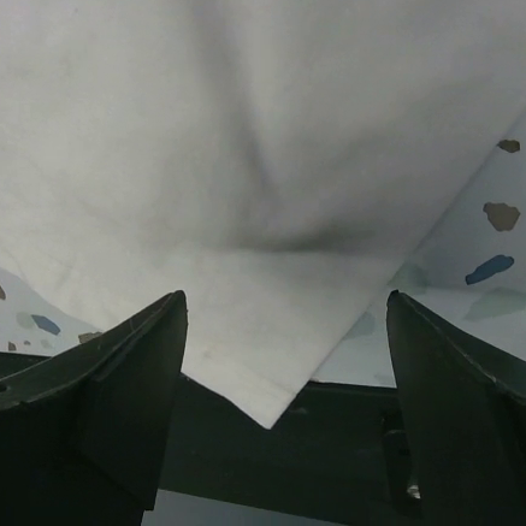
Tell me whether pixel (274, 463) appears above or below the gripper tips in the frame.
below
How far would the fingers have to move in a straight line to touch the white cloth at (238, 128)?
55 mm
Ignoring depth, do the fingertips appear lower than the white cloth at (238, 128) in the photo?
yes
